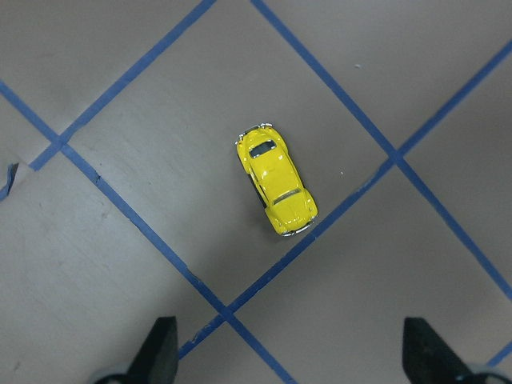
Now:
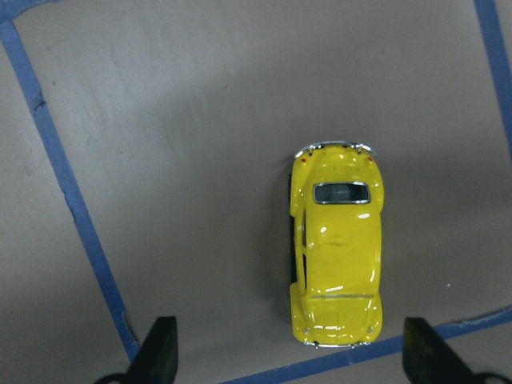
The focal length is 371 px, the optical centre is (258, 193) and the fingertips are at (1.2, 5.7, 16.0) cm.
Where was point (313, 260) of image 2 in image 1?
[264, 184]
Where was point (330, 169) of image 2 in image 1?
[253, 140]
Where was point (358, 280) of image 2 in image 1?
[289, 183]
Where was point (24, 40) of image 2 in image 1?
[77, 150]
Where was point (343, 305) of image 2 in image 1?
[290, 201]
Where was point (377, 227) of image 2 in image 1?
[285, 155]
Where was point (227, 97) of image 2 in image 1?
[189, 131]
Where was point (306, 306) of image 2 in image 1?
[274, 211]
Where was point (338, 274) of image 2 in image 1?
[278, 184]
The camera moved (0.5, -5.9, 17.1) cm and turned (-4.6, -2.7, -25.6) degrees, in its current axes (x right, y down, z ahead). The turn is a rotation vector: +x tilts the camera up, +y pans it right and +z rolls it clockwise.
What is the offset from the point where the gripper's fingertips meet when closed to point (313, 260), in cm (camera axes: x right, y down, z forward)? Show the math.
Same point in image 1: (264, 184)
Lens distortion: small
Corrected for the turn = (264, 184) rotated by (4.6, 2.7, 25.6) degrees = (291, 162)
Shift in y = 162 - 260 = -98 px
Pixels from centre = 162 - 193 = -31 px
Depth = (focal length * move down - pixels from centre * move ahead) / shift = (371 * (-5.9) - (-31) * 17.1) / (-98) = (-2188.9 - (-530.1)) / (-98) = -1658.8 / (-98) = 16.9 cm
Right of the camera = (x - centre x) * depth / focal length = (313 - 258) * 16.9 / 371 = 2.5 cm
Down from the camera = (y - centre y) * depth / focal length = (260 - 193) * 16.9 / 371 = 3.1 cm
From the fingertips = (right, down, depth) - fingertips = (2.5, 3.1, 16.9) - (1.2, 5.7, 16.0) = (1.3, -2.6, 0.9) cm
If I closed now, would that point be between the fingertips? no
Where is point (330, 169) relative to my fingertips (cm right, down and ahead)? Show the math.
Same point in image 1: (253, 140)
Lens distortion: small
Corrected for the turn = (253, 140) rotated by (4.6, 2.7, 25.6) degrees = (300, 117)
Shift in y = 117 - 169 = -52 px
Pixels from centre = 117 - 193 = -76 px
Depth = (focal length * move down - pixels from centre * move ahead) / shift = (371 * (-5.9) - (-76) * 17.1) / (-52) = (-2188.9 - (-1299.6)) / (-52) = -889.3 / (-52) = 17.1 cm
Right of the camera = (x - centre x) * depth / focal length = (330 - 258) * 17.1 / 371 = 3.3 cm
Down from the camera = (y - centre y) * depth / focal length = (169 - 193) * 17.1 / 371 = -1.1 cm
From the fingertips = (right, down, depth) - fingertips = (3.3, -1.1, 17.1) - (1.2, 5.7, 16.0) = (2.1, -6.8, 1.1) cm
If I closed now, would that point be between the fingertips? no
